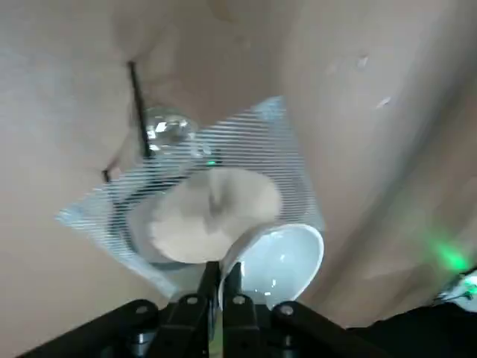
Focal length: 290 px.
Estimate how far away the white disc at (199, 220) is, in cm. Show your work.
Real span ≈ 8.5 cm
Opposite edges: (156, 252), (264, 175)
Span in pixels = √((264 - 156)² + (252 - 175)²) = 133 px
Depth = focal length × real span / span in pixels = 290 × 8.5 / 133 = 18.5 cm
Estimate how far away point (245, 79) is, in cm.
26.7
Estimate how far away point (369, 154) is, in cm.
39.0
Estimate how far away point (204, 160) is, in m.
0.15
